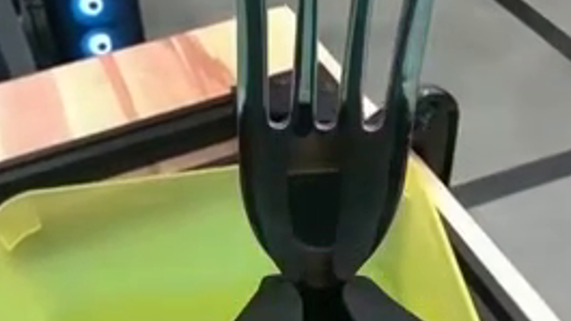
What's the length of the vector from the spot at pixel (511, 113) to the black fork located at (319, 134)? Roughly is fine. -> 177 cm
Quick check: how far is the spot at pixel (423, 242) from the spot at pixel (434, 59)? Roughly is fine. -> 174 cm
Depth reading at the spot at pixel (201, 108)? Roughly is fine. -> 43 cm
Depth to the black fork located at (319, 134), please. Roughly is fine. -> 9 cm
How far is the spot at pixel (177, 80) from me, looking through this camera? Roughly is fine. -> 47 cm
